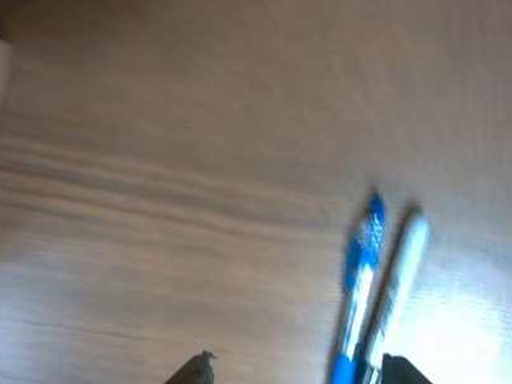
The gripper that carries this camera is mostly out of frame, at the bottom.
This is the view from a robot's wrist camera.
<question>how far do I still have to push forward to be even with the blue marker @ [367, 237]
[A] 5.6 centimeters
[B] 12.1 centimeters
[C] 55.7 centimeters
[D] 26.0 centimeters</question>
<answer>B</answer>
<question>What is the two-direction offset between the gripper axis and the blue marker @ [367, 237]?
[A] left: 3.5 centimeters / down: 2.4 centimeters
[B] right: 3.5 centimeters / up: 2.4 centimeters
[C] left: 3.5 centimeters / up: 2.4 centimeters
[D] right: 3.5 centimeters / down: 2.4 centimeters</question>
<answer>D</answer>
